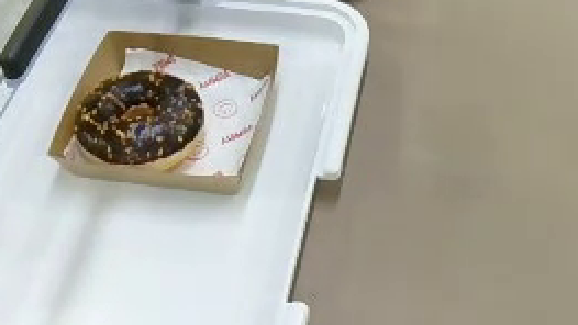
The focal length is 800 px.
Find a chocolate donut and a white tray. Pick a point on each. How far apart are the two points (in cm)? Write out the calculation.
Chocolate donut: at (143, 117), depth ≈ 55.1 cm
White tray: at (60, 297), depth ≈ 48.4 cm
Gap across the image ≈ 12.5 cm
Depth gap = 55.1 − 48.4 = 6.7 cm
Straight-line distance = √(gap across the image² + depth gap²) = √(12.5² + 6.7²) = 14.2 cm
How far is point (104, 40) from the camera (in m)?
0.60
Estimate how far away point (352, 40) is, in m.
0.61
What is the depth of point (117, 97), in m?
0.56
